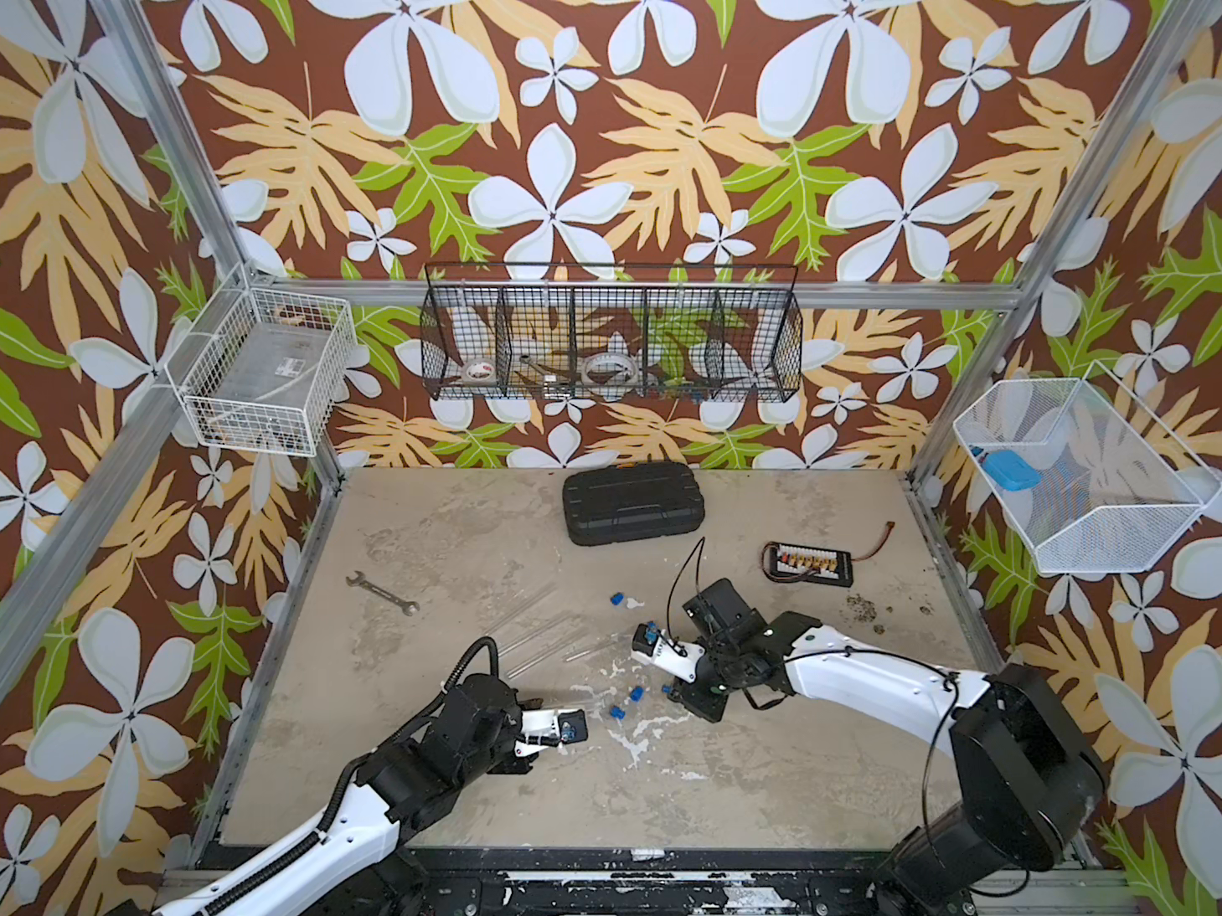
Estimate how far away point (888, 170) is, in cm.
83.1
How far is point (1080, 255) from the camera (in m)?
0.864
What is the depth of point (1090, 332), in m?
0.842
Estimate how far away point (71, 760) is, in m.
0.662
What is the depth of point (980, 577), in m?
1.093
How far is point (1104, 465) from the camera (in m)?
0.811
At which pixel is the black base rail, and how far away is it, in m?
(627, 897), 0.767 m
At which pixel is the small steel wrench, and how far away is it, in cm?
(358, 578), 107.6 cm
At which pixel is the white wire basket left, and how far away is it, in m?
(262, 366), 0.870 m
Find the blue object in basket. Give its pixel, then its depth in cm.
(1012, 471), 87.2 cm
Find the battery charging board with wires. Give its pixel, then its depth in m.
(783, 560), 1.079 m
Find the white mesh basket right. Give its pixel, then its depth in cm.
(1095, 486), 82.6 cm
